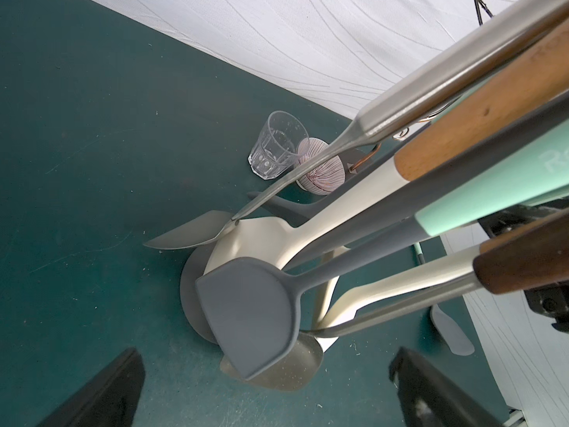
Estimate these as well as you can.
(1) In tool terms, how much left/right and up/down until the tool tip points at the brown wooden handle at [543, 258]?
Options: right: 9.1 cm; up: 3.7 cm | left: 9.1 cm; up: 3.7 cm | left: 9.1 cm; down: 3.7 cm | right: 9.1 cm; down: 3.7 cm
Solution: right: 9.1 cm; up: 3.7 cm
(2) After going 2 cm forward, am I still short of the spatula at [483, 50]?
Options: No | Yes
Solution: Yes
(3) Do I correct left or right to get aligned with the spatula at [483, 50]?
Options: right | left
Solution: right
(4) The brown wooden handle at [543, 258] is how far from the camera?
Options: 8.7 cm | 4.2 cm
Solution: 8.7 cm
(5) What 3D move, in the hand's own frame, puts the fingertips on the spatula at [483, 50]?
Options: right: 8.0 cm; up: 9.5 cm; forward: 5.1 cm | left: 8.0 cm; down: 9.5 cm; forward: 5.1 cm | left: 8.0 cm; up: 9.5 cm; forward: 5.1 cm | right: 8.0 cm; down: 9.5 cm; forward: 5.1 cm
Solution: right: 8.0 cm; up: 9.5 cm; forward: 5.1 cm
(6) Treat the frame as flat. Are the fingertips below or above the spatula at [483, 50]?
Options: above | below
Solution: below
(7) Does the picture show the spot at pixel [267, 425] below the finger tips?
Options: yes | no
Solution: yes
